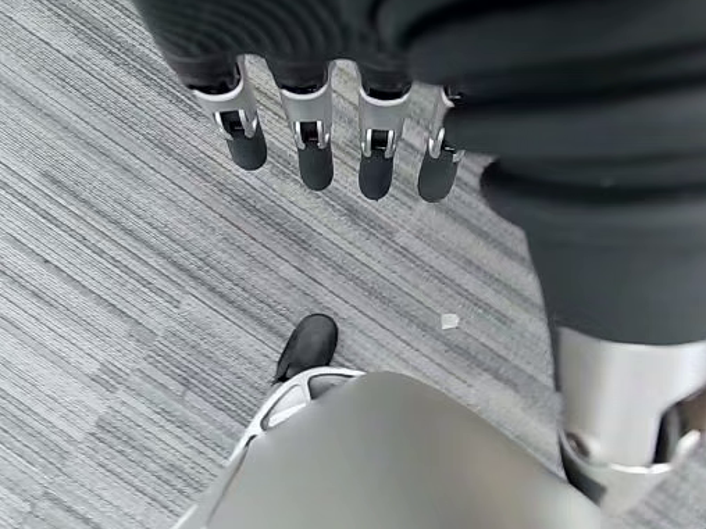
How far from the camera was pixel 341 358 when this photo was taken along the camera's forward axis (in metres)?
0.598

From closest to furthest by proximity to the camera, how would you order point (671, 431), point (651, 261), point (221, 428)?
point (651, 261) → point (671, 431) → point (221, 428)

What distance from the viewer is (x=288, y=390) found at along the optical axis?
0.791ft

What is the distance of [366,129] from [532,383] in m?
0.559

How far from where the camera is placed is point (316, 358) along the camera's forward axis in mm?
531

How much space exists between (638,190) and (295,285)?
22.50 inches

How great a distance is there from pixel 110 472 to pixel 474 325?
1.746ft

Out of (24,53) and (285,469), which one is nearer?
(285,469)

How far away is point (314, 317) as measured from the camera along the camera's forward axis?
60.3cm

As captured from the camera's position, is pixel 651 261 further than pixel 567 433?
No

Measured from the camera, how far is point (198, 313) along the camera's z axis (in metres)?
0.593

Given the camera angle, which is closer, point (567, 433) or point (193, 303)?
point (567, 433)

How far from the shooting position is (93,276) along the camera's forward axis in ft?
1.938

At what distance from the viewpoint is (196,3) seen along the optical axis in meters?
0.075

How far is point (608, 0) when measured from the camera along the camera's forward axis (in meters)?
0.043

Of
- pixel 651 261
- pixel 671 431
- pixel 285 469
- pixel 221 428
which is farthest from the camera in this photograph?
pixel 221 428

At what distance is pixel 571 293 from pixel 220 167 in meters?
0.623

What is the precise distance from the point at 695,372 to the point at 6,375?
0.724 meters

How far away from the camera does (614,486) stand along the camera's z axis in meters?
0.088

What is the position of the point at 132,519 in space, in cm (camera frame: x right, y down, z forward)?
(-29.0, 33.6, 54.3)

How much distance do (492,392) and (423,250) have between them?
8.76 inches

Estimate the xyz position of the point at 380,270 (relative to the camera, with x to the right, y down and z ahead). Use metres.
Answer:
(0.038, 0.008, 0.622)

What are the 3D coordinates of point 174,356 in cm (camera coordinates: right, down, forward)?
(-24.5, 12.6, 58.2)
